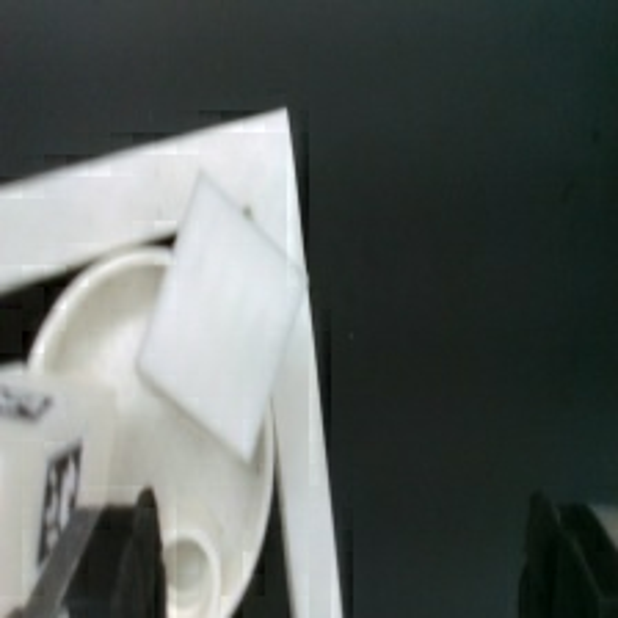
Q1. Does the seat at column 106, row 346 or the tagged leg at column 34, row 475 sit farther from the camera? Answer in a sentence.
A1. The seat is the more distant one.

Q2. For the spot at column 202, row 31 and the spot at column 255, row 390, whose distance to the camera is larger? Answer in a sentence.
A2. The spot at column 202, row 31 is further.

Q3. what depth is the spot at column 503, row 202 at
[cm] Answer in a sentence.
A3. I'd say 24.3 cm.

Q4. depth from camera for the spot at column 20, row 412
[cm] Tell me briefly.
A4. Looks like 13.2 cm.

